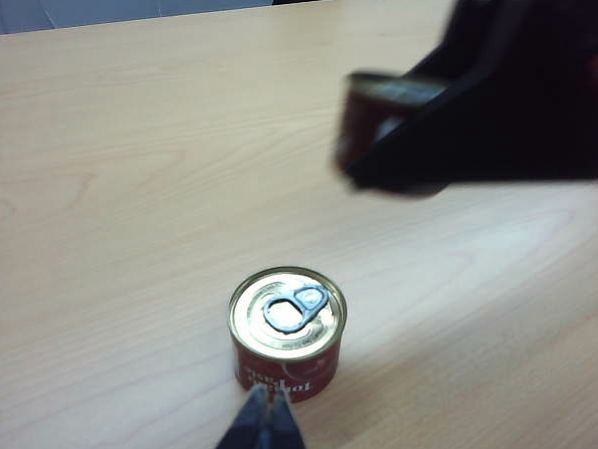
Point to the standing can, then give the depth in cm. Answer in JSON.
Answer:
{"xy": [287, 330], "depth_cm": 19.6}

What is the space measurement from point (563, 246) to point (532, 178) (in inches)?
7.13

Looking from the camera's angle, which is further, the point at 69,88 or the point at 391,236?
the point at 69,88

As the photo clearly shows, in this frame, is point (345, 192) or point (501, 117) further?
point (345, 192)

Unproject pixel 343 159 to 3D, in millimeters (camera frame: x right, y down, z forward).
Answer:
(19, -27, 189)

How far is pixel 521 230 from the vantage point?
31.3cm

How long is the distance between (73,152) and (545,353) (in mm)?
366

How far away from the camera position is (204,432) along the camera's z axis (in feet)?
0.661

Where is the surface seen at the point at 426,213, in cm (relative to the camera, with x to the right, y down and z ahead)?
(9.3, -0.8, 32.6)

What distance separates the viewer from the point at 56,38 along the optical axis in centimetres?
58.3

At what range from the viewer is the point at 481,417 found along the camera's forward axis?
0.208 m

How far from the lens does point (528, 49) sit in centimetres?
13.9

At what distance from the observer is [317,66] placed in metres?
0.539

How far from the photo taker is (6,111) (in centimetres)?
43.0

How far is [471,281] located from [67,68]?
0.478m

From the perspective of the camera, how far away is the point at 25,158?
0.367 meters

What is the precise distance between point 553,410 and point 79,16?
196.0cm

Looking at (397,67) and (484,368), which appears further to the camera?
(397,67)
